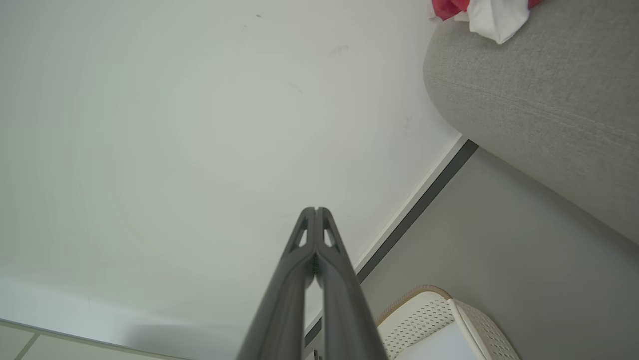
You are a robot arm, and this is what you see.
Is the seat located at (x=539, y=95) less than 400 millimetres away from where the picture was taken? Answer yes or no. yes
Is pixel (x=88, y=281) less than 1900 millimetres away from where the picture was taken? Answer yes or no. yes
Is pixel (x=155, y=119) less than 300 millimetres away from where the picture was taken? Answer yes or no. no
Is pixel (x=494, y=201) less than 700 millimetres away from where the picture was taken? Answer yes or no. yes
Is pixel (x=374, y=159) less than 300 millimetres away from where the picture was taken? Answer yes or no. no
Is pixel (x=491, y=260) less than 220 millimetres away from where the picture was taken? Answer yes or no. no
